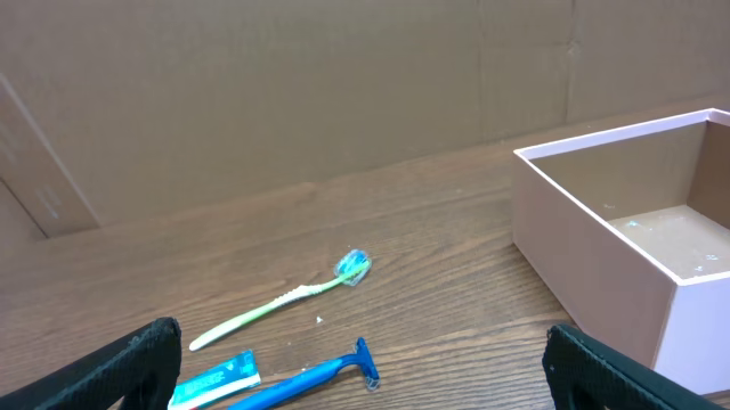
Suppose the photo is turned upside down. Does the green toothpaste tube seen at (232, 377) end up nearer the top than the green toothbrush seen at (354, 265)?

yes

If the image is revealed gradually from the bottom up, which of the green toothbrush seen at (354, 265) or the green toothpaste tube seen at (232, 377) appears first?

the green toothpaste tube

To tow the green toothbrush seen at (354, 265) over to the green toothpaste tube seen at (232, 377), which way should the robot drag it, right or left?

left

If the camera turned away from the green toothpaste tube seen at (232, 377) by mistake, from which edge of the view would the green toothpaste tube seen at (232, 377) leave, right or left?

left

